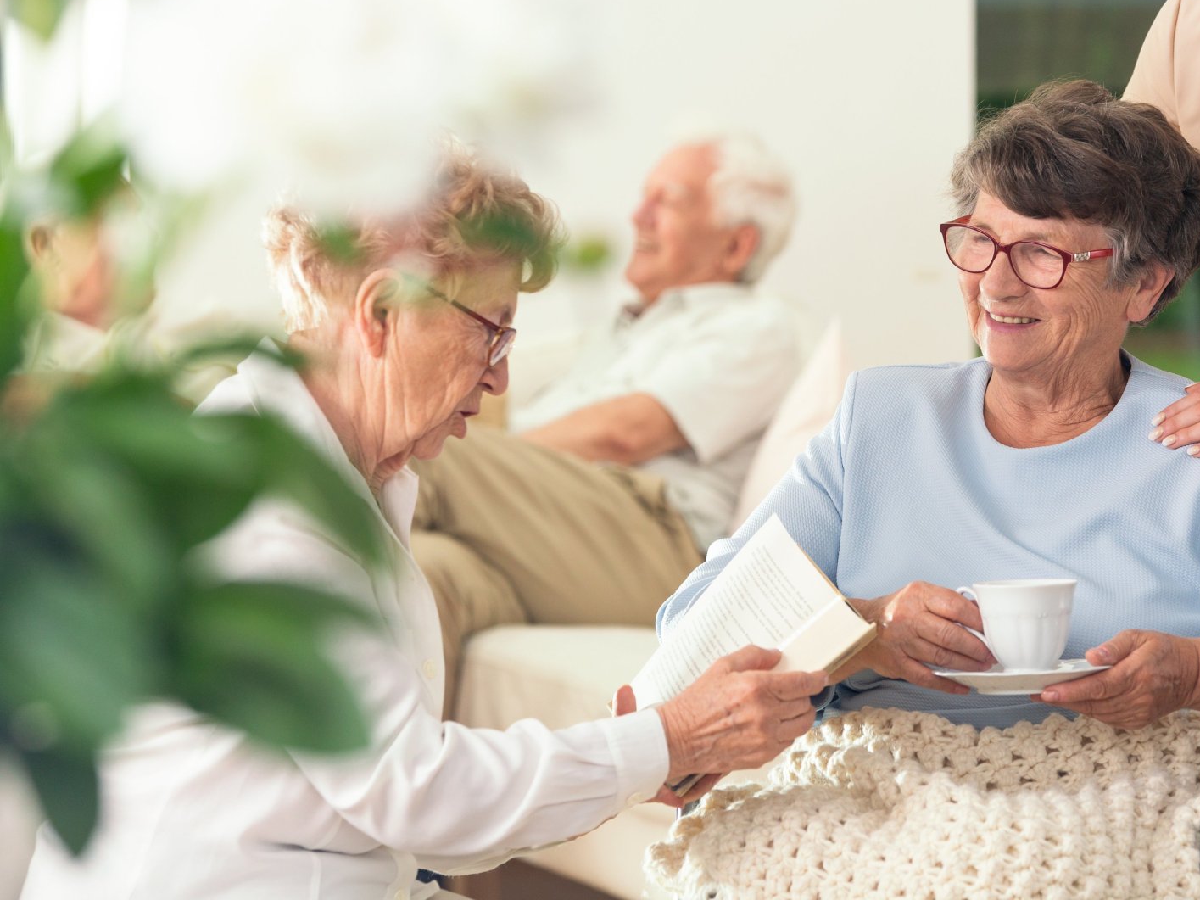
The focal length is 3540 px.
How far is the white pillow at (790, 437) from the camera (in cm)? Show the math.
Endpoints: (844, 346), (733, 530)
Real size ≈ 27.9 cm
Apparent size = √((844 - 733)² + (530 - 346)²) = 215 px
Depth = focal length × real size / apparent size = 3540 × 27.9 / 215 = 459.4 cm
